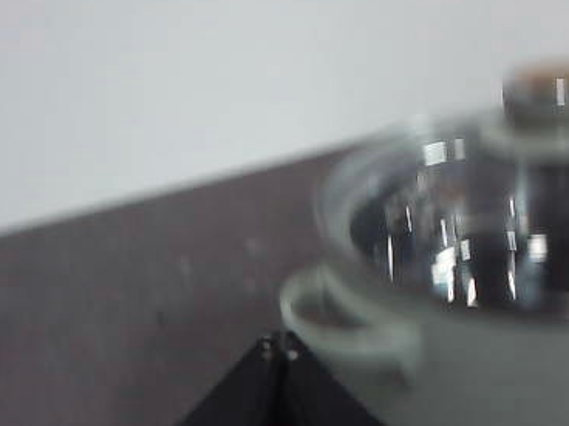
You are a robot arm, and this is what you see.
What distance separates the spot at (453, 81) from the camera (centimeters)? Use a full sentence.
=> From the viewpoint of this photo, the spot at (453, 81) is 85.2 cm away.
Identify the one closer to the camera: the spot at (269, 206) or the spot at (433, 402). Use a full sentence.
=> Between the spot at (433, 402) and the spot at (269, 206), the nearer to the camera turns out to be the spot at (433, 402).
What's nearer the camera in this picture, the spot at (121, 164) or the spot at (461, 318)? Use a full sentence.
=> In the depth comparison of the spot at (121, 164) and the spot at (461, 318), the closer one is the spot at (461, 318).
